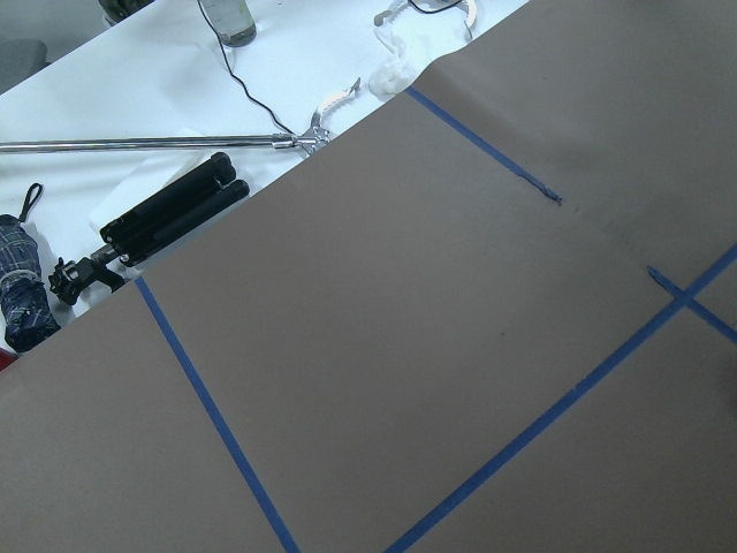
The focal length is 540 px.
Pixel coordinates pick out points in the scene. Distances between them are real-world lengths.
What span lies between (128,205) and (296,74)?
0.340m

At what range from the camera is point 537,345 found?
486 millimetres

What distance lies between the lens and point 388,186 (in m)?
0.604

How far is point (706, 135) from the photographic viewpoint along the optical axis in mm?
559

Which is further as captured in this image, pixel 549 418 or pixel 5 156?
pixel 5 156

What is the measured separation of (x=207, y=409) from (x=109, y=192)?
484 millimetres

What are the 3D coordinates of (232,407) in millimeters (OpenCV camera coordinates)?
(-131, 122, 513)

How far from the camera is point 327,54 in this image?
0.888m

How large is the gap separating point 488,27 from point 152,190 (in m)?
0.584

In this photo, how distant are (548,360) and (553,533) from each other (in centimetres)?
14.2

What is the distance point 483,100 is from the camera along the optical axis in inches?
25.15

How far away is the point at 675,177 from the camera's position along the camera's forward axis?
542mm

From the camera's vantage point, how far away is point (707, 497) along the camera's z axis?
1.332 ft

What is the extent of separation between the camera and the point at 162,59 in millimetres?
968

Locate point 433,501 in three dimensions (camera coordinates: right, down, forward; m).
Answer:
(0.053, 0.183, 0.440)

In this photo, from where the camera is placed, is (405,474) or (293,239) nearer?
(405,474)

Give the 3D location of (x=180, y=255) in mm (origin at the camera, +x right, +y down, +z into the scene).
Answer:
(-215, -28, 611)

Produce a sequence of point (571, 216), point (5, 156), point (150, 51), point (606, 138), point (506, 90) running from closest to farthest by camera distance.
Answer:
point (571, 216)
point (606, 138)
point (506, 90)
point (5, 156)
point (150, 51)

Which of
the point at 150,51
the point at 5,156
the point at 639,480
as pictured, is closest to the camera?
the point at 639,480

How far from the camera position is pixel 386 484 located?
0.454 m

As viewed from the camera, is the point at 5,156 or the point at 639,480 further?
the point at 5,156

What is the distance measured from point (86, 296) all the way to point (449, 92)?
56.2 centimetres

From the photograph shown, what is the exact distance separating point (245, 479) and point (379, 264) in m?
0.242
